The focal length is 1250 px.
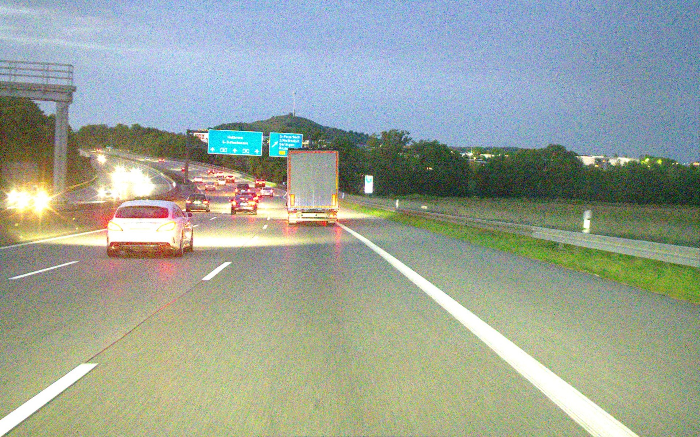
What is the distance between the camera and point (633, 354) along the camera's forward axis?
39.7ft

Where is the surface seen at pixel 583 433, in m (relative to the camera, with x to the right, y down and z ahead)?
(1.50, 1.39, 7.97)

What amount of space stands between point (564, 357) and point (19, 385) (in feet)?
16.7

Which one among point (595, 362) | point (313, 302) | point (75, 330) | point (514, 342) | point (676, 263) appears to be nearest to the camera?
point (595, 362)

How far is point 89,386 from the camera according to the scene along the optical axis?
388 inches

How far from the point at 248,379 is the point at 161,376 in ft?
2.39

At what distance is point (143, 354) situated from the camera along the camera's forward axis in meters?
11.8

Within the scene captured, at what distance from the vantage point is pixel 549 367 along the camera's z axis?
11162 mm

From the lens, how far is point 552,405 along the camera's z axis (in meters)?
9.16

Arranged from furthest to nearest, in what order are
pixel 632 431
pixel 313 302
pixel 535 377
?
pixel 313 302, pixel 535 377, pixel 632 431

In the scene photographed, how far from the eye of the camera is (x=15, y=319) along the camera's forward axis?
15.0 metres

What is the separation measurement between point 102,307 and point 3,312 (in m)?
1.29

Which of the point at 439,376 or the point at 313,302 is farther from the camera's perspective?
the point at 313,302

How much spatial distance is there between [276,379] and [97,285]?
10.8 metres

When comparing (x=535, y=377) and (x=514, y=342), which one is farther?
(x=514, y=342)

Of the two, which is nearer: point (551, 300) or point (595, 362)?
point (595, 362)

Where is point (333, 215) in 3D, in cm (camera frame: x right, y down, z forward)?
(-73, 8, 6160)

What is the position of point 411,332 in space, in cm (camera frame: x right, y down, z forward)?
(71, 131, 1390)

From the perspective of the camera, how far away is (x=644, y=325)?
1496 cm

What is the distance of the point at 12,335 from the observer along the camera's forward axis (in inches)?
522

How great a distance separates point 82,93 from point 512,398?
1996 inches

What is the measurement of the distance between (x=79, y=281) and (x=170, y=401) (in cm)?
1273

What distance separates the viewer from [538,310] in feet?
55.3
